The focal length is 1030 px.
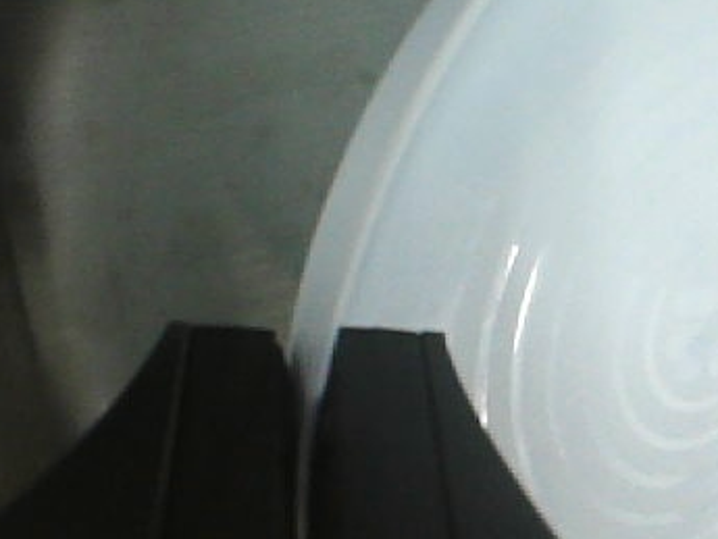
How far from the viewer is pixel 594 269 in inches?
5.91

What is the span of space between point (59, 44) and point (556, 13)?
0.09 m

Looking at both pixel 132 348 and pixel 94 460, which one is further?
pixel 132 348

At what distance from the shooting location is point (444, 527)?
8.3cm

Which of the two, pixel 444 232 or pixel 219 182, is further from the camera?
pixel 219 182

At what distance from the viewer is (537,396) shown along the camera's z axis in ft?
0.49

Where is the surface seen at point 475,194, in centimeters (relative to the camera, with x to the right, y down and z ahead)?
(1.5, -1.0, 13.2)

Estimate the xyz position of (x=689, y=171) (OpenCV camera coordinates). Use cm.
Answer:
(4.8, -1.5, 15.4)

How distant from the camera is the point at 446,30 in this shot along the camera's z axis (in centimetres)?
11.0

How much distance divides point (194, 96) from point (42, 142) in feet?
0.10

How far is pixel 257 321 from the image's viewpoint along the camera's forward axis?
194 millimetres

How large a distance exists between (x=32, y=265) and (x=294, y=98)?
59mm

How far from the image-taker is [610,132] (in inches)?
5.62

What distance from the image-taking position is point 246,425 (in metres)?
0.10

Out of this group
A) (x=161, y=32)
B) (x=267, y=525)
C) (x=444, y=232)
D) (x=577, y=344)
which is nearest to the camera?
(x=267, y=525)

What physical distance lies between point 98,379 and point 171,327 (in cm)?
7.4

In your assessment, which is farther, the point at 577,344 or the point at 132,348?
the point at 132,348

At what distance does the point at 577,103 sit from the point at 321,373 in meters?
0.06

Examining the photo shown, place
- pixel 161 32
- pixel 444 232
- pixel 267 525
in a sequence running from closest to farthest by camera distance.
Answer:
pixel 267 525, pixel 444 232, pixel 161 32

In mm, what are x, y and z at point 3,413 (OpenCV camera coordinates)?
(-62, 25, 176)

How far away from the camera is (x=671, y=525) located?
171 millimetres

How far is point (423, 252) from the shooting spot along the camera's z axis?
0.424ft
